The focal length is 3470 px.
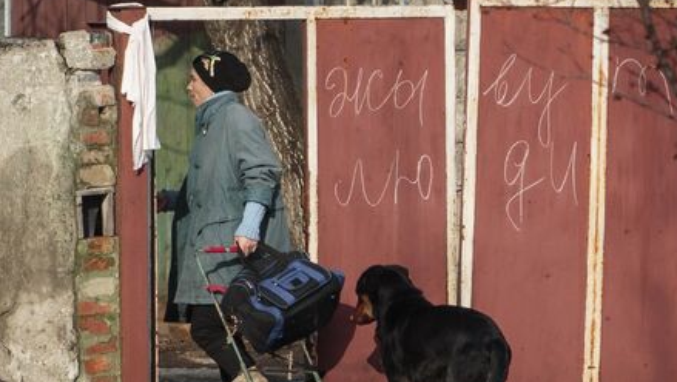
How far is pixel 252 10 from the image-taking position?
1691cm

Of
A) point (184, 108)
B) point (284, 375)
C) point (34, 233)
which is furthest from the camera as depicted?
point (184, 108)

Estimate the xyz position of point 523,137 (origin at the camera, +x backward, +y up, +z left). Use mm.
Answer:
(-17842, 274, -952)

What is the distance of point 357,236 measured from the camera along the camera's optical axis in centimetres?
1745

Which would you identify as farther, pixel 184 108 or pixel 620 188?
pixel 184 108

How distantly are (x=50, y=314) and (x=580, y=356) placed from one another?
3.05 meters

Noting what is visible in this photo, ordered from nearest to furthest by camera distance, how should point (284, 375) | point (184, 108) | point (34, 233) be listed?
1. point (34, 233)
2. point (284, 375)
3. point (184, 108)

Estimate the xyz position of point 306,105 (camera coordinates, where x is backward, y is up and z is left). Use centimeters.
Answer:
(-1723, 42, 16)

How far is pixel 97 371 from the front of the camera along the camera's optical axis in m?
16.7

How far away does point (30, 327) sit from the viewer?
1650 centimetres

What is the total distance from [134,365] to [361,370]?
4.21 ft

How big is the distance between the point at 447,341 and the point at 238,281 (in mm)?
1009

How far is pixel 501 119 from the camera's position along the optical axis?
17.8 meters

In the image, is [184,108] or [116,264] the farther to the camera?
[184,108]

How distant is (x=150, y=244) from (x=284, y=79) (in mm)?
8878

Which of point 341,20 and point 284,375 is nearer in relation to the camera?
point 341,20

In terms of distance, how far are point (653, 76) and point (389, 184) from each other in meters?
1.58

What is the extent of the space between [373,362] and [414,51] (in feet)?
5.19

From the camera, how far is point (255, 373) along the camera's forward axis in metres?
17.0

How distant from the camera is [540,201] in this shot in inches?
706

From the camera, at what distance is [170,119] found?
30358mm

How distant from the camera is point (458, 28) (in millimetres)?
23422

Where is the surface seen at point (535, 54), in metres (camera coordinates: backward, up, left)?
(-17.76, 0.70, -1.01)
